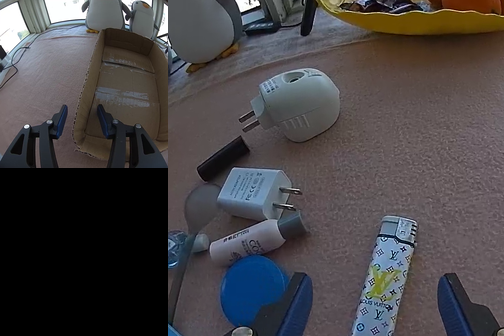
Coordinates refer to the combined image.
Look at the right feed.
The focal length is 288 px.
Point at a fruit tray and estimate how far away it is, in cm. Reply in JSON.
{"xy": [438, 15], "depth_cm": 22.8}
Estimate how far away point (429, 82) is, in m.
0.250
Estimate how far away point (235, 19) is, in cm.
34.2
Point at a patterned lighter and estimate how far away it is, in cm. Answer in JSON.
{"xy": [384, 284], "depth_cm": 15.6}
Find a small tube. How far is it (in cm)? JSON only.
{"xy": [254, 243], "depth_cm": 17.4}
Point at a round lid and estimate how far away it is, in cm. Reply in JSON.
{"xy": [252, 289], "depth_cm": 16.2}
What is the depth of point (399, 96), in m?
0.245
